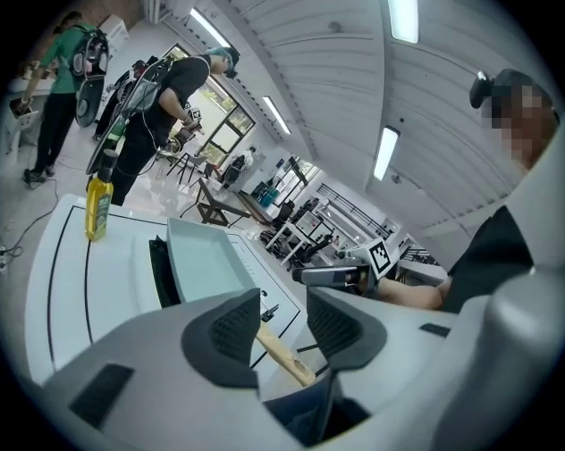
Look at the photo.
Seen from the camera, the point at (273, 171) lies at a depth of 4.410 m.
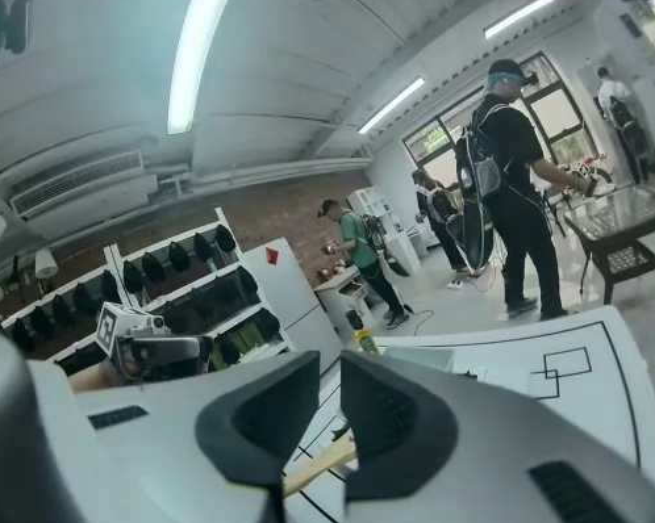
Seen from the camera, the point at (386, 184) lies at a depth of 4.083 m.
